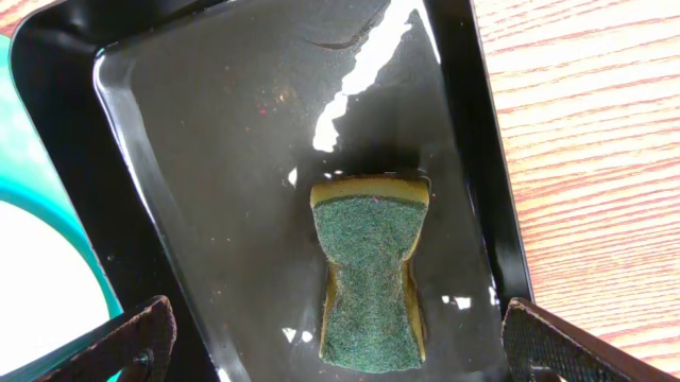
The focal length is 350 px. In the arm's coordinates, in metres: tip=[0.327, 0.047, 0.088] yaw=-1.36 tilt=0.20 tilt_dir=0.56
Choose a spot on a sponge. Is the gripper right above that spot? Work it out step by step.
Sponge: pixel (370, 278)
Where the gripper would land: (347, 234)
Error right in the picture ≈ 0.011 m
Error up in the picture ≈ -0.022 m
Picture right, in the arm's axes = (cos(yaw), sin(yaw)) = (cos(-1.36), sin(-1.36)) = (0.209, -0.978)
Picture up, in the arm's axes = (-sin(yaw), cos(yaw)) = (0.978, 0.209)
Move = error right × picture right + error up × picture up = 0.011 × (0.209, -0.978) + (-0.022) × (0.978, 0.209) = (-0.019, -0.015) m
Goal = tip + move = (0.327, 0.047) + (-0.019, -0.015) = (0.308, 0.032) m
Length of the move = √((-0.019)² + (-0.015)²) = 0.024 m
Lined up (within 0.02 m)? 0.024 ≥ 0.02, so no
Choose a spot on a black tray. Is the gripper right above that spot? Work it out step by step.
Black tray: pixel (213, 138)
Where the gripper would land: (347, 234)
Error right in the picture ≈ -0.073 m
Error up in the picture ≈ 0.039 m
Picture right, in the arm's axes = (cos(yaw), sin(yaw)) = (cos(-1.36), sin(-1.36)) = (0.209, -0.978)
Picture up, in the arm's axes = (-sin(yaw), cos(yaw)) = (0.978, 0.209)
Move = error right × picture right + error up × picture up = -0.073 × (0.209, -0.978) + 0.039 × (0.978, 0.209) = (0.023, 0.080) m
Goal = tip + move = (0.327, 0.047) + (0.023, 0.080) = (0.350, 0.127) m
Length of the move = √(0.023² + 0.080²) = 0.083 m
Lined up (within 0.02 m)? 0.083 ≥ 0.02, so no
